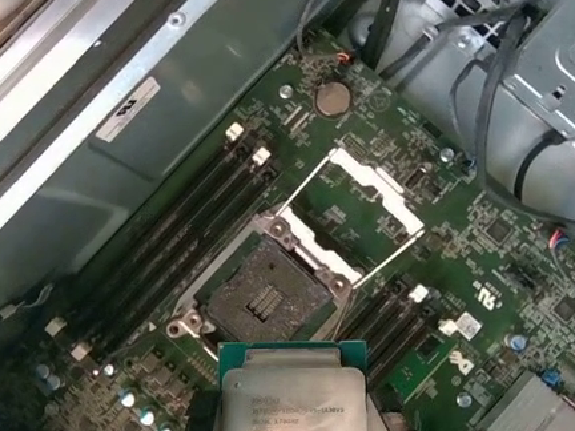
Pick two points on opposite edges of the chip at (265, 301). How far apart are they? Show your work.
Physical size ~ 4.7 cm
Opposite edges: (235, 273), (296, 330)
Apparent size = sqrt((296 - 235)**2 + (330 - 273)**2) = 83 px
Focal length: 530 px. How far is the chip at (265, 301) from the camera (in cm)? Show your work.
Distance from the camera = focal length * physical size / apparent size = 530 * 4.7 / 83 = 30.0 cm
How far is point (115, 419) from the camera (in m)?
0.301
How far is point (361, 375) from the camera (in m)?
0.157
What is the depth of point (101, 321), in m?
0.303
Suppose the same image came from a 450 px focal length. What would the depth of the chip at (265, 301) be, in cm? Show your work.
Distance from the camera = focal length * physical size / apparent size = 450 * 4.7 / 83 = 25.5 cm
